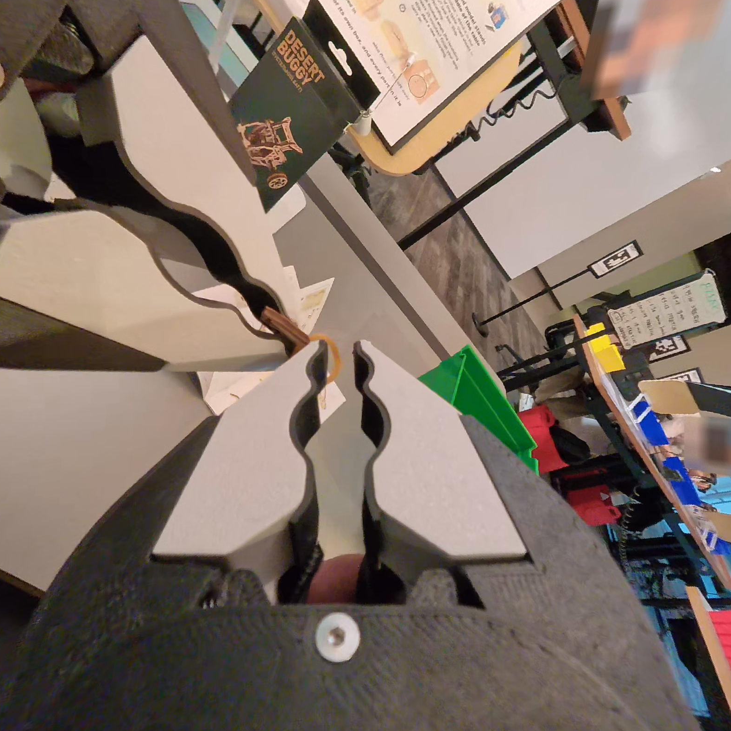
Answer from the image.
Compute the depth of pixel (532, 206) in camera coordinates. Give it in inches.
173.9 inches

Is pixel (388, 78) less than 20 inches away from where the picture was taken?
yes

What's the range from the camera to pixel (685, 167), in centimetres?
398.1 centimetres

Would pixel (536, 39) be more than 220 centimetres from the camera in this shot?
no

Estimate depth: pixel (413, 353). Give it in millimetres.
654 millimetres

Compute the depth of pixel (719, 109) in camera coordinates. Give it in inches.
144.2 inches

